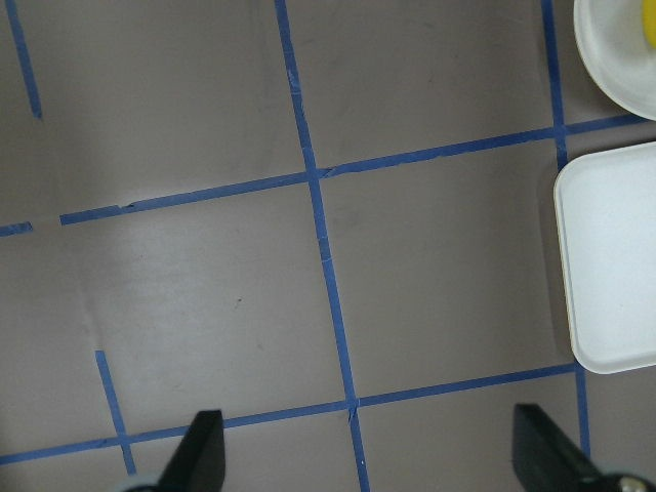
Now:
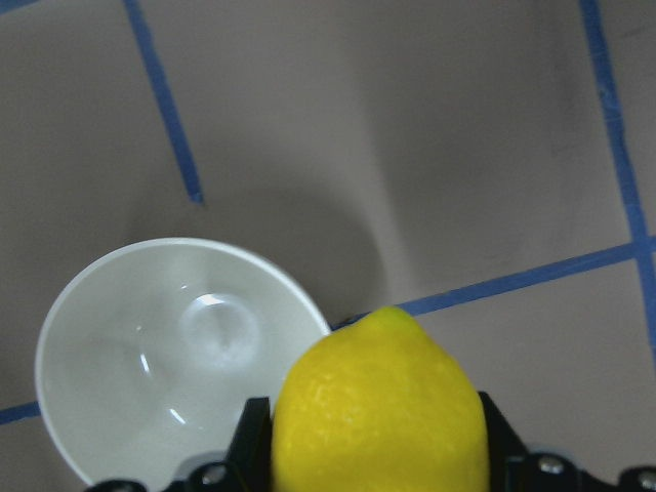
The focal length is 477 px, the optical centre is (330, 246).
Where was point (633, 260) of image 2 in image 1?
[307, 183]
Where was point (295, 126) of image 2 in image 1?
[99, 75]
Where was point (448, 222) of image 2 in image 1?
[193, 147]
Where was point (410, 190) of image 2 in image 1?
[170, 123]
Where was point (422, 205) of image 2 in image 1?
[177, 134]
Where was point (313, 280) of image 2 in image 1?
[106, 175]
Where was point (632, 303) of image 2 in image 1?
[306, 211]
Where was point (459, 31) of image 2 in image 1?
[202, 27]
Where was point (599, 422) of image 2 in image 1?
[286, 287]
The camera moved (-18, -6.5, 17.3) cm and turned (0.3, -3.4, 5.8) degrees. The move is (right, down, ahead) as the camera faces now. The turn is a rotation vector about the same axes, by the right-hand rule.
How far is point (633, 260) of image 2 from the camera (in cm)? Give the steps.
Match in image 1: (307, 183)
Lens distortion: small
With the camera's turn undone = (307, 183) rotated by (-0.3, 3.4, -5.8) degrees = (329, 187)
Disparity in x = 329 - 633 = -304 px
Pixels from centre = 329 - 330 = -1 px
Depth = (focal length * move right - pixels from centre * move ahead) / disparity = (477 * (-18) - (-1) * 17.3) / (-304) = (-8586 - (-17.3)) / (-304) = -8568.7 / (-304) = 28.2 cm
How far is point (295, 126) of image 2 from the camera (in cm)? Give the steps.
Match in image 1: (99, 75)
Lens distortion: small
With the camera's turn undone = (99, 75) rotated by (-0.3, 3.4, -5.8) degrees = (118, 105)
Disparity in x = 118 - 295 = -177 px
Pixels from centre = 118 - 330 = -212 px
Depth = (focal length * move right - pixels from centre * move ahead) / disparity = (477 * (-18) - (-212) * 17.3) / (-177) = (-8586 - (-3667.6)) / (-177) = -4918.4 / (-177) = 27.8 cm
